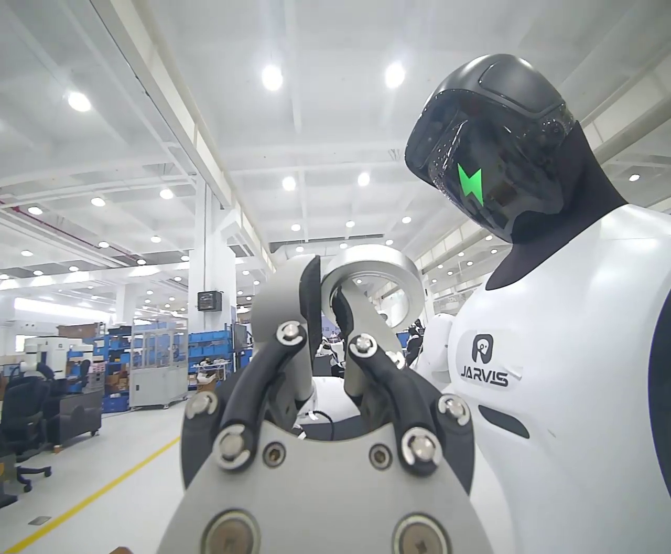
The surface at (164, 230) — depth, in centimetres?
705.4 centimetres
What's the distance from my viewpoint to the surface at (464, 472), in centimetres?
6.0 centimetres
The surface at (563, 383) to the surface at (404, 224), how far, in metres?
8.253 metres
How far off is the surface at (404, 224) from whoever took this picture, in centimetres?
790.8 centimetres
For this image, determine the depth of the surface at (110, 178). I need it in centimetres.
526.3 centimetres
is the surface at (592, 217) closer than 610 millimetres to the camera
Yes
